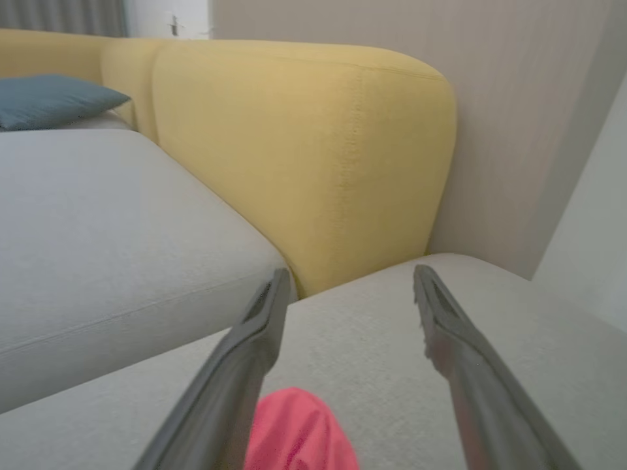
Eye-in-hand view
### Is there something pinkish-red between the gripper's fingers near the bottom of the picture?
Yes, something pinkish-red is visible there.

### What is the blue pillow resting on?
The light grey seat

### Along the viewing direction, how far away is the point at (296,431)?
15.5 centimetres

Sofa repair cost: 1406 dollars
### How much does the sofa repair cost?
The sofa repair costs 1406 dollars.

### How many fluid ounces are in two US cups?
16 fluid ounces

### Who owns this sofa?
I can't tell who owns the sofa from a photo.

